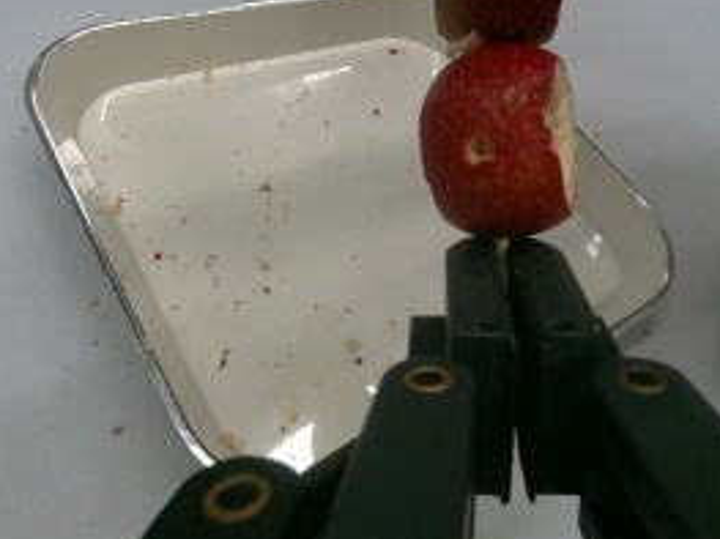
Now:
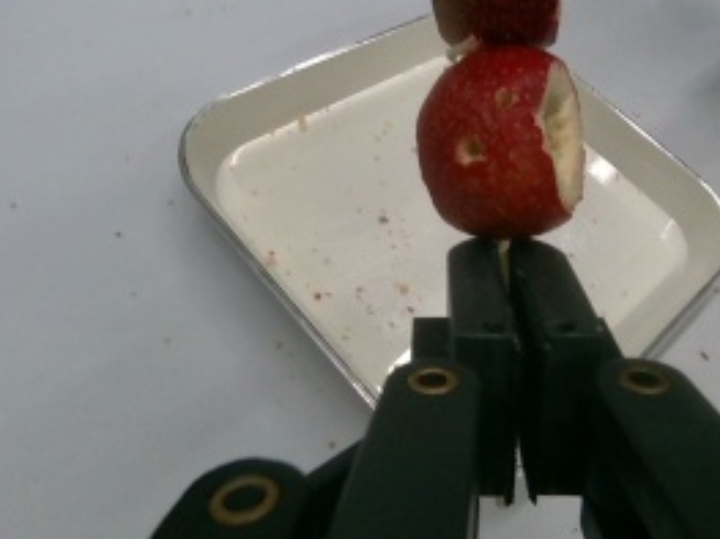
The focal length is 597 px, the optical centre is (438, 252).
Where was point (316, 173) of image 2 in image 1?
[204, 127]
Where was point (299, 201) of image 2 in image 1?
[174, 151]
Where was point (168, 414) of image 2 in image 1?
out of view
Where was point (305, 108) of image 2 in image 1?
[215, 59]
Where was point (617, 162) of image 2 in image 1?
hidden
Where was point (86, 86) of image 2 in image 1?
out of view
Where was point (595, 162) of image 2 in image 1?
hidden
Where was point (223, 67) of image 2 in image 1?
[140, 6]
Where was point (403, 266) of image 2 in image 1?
[274, 241]
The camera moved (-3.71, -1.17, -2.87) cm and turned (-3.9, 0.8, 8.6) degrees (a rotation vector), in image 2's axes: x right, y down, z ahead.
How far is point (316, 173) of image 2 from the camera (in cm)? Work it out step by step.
In image 1: (204, 127)
Lens distortion: small
With the camera's turn undone = (204, 127) rotated by (3.9, -0.8, -8.6) degrees = (171, 121)
Parallax in x = 171 − 316 = -145 px
Pixels from centre = 171 − 438 = -267 px
Depth = (focal length × move right − pixels from centre × move ahead) / parallax = (597 × (-3.71) − (-267) × (-2.87)) / (-145) = (-2214.87 − 766.29) / (-145) = -2981.16 / (-145) = 20.6 cm
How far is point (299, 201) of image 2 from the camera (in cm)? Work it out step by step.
In image 1: (174, 151)
Lens distortion: small
With the camera's turn undone = (174, 151) rotated by (3.9, -0.8, -8.6) degrees = (145, 150)
Parallax in x = 145 − 299 = -154 px
Pixels from centre = 145 − 438 = -293 px
Depth = (focal length × move right − pixels from centre × move ahead) / parallax = (597 × (-3.71) − (-293) × (-2.87)) / (-154) = (-2214.87 − 840.91) / (-154) = -3055.78 / (-154) = 19.8 cm
